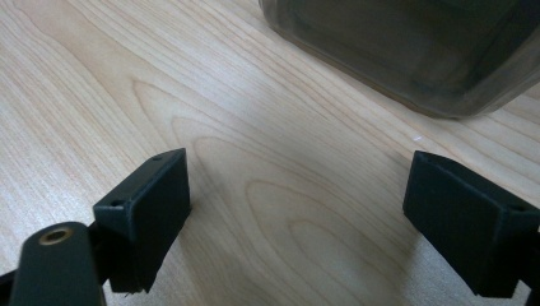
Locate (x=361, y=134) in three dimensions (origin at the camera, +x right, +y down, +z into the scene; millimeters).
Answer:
(38, -8, 116)

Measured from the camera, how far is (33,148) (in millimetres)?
114

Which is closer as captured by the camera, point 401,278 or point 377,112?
point 401,278

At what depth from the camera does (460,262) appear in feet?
0.228

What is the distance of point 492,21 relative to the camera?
7.9cm

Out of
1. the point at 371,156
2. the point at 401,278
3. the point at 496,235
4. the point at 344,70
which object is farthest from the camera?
the point at 344,70

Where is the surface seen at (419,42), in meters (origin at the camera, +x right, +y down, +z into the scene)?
(0.054, -0.040, 0.099)

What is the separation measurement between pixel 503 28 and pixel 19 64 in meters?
0.198

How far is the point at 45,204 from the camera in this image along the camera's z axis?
0.337 ft

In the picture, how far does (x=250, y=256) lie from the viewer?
0.307ft

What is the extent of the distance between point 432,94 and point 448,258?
69mm

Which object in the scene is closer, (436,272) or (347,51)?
(436,272)

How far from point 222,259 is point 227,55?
0.096 meters

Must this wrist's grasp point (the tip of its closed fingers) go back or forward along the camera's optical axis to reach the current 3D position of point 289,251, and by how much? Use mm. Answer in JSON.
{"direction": "back", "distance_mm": 18}

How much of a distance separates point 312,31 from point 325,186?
0.243 feet

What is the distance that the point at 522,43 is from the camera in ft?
0.261

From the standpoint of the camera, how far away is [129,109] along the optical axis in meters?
0.123

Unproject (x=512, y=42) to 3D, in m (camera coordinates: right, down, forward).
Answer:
(0.071, -0.032, 0.081)

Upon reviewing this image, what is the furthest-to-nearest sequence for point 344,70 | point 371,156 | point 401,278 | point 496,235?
point 344,70 > point 371,156 > point 401,278 > point 496,235

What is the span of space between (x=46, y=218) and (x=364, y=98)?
13.6 centimetres

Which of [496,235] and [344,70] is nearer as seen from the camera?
[496,235]

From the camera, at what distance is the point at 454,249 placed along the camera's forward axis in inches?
2.82

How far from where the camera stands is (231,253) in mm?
94

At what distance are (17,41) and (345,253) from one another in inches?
7.42

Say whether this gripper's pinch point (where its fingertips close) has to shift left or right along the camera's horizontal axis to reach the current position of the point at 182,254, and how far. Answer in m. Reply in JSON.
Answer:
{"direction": "left", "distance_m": 0.038}

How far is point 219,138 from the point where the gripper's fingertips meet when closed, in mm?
32

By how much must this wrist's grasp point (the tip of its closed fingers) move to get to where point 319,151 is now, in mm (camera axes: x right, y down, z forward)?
(11, -7, 0)
